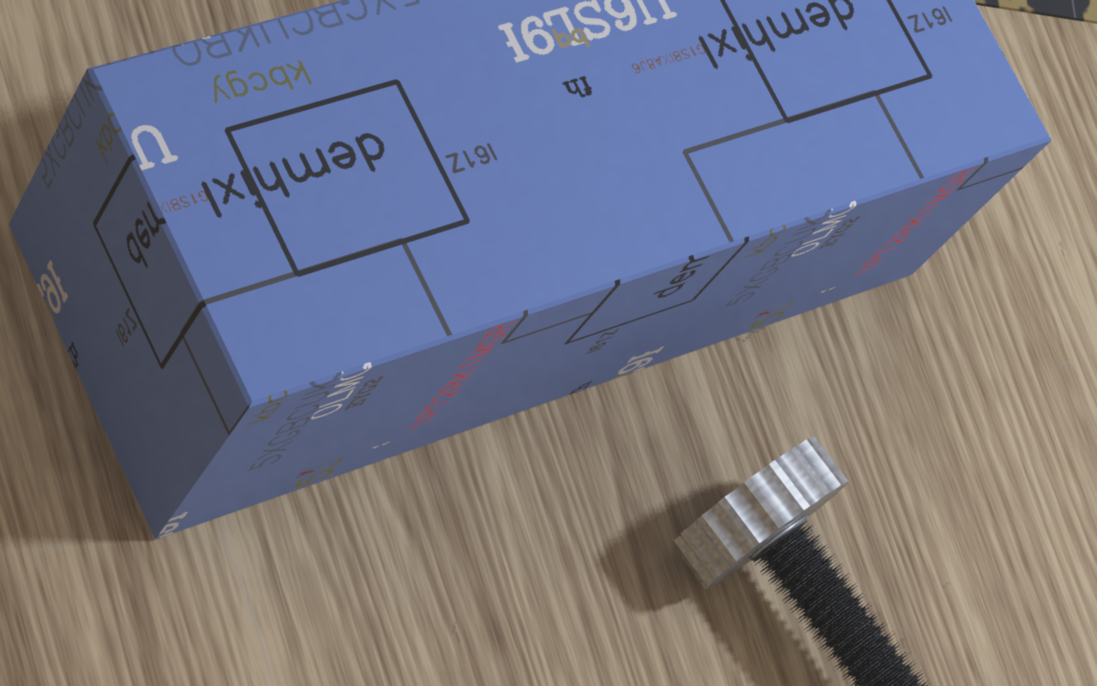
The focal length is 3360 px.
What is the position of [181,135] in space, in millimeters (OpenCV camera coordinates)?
(-71, -40, 647)

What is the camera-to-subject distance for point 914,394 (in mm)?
771

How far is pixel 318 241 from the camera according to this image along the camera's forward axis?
25.54 inches

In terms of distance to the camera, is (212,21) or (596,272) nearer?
(596,272)

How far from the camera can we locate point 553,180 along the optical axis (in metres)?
0.68

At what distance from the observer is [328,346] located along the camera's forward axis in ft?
2.10

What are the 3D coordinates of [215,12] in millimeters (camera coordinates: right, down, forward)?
(-74, -73, 745)

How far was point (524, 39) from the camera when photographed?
687 mm

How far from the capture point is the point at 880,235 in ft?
2.41

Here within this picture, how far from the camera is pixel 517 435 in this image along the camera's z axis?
2.387ft

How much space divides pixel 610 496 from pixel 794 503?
0.156ft

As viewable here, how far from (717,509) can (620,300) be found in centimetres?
5.2

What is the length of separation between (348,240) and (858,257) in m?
0.14

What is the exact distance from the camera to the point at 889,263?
2.502 ft

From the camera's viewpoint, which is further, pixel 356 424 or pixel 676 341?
pixel 676 341

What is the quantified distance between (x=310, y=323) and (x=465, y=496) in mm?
89

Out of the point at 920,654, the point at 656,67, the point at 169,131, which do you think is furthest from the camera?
the point at 920,654
